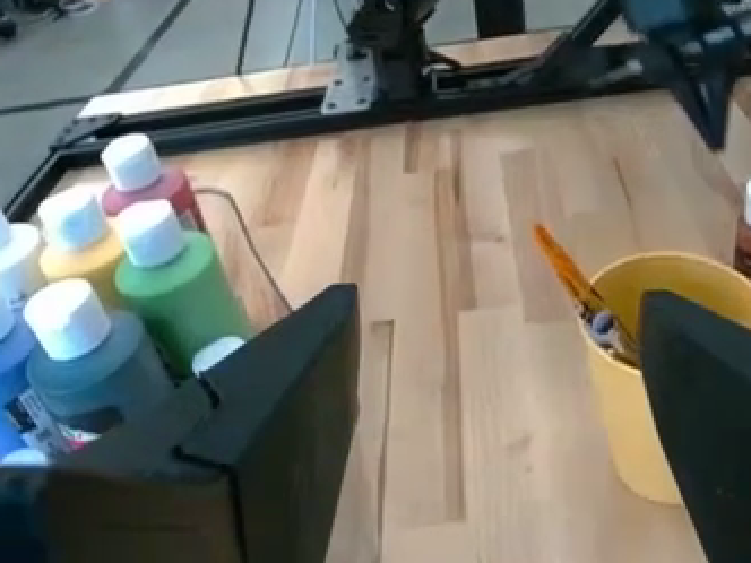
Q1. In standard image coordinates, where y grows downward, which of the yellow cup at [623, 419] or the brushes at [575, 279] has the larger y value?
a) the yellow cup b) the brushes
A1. a) the yellow cup

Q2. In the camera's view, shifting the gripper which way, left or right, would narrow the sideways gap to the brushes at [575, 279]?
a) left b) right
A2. b) right

